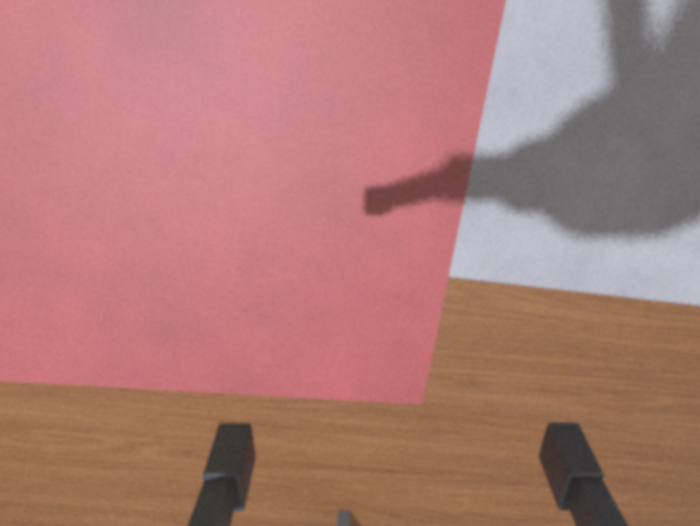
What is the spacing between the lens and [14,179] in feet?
0.694

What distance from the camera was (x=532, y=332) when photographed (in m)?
1.312

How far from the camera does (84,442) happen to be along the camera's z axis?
60.54 inches

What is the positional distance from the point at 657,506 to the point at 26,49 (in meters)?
2.127

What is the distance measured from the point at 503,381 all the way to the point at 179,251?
1.327 m

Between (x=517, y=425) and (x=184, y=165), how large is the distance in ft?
4.942

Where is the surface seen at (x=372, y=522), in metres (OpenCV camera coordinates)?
(0.078, 0.904, 1.737)

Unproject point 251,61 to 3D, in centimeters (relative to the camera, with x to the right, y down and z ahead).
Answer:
(-3.7, -7.6, 18.7)

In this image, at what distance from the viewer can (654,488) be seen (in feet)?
5.382

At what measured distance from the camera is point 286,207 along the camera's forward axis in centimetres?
21.6

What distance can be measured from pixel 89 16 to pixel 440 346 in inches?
49.14

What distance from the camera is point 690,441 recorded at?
59.95 inches

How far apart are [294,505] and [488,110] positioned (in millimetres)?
1752

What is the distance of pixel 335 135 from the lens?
200 millimetres

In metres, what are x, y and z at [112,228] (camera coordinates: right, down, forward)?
(-0.105, -0.015, 0.223)

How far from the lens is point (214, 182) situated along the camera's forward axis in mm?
211

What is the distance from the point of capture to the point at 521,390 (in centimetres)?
141.9

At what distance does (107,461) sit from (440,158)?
1721 millimetres
